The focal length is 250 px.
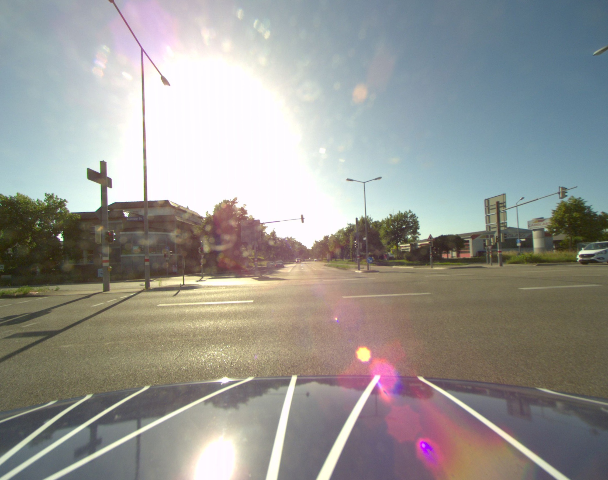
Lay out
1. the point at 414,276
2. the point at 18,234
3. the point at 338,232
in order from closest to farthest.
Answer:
the point at 414,276, the point at 18,234, the point at 338,232

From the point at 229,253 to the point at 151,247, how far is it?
11200mm

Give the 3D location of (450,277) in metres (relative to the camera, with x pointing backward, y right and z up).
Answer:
(-14.96, 8.76, -2.27)

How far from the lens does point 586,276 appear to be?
12.7 m

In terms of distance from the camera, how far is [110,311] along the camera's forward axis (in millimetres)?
7342

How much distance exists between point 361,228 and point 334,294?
137 feet

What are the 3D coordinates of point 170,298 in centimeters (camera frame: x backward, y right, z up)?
(-941, -530, -233)

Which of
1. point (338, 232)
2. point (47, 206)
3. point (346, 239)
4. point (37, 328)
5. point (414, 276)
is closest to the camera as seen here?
point (37, 328)

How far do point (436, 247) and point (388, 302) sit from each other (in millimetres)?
45414

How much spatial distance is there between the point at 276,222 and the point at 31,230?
1162 inches

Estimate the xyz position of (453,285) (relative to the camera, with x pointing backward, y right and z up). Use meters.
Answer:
(-10.92, 6.55, -2.02)

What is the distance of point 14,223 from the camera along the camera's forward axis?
2615 centimetres

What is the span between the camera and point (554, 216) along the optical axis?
3527cm

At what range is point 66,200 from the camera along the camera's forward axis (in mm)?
31199

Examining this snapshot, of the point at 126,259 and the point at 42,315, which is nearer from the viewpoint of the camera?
the point at 42,315

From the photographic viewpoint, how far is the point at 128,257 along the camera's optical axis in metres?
33.8

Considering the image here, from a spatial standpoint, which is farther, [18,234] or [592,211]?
[592,211]

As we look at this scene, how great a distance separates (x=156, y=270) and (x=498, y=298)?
39130mm

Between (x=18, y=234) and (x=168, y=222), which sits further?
(x=168, y=222)

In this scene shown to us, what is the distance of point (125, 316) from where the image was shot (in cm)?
665

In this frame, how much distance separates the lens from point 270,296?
9.26 meters

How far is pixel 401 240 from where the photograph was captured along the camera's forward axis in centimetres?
5431

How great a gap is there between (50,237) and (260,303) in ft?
115
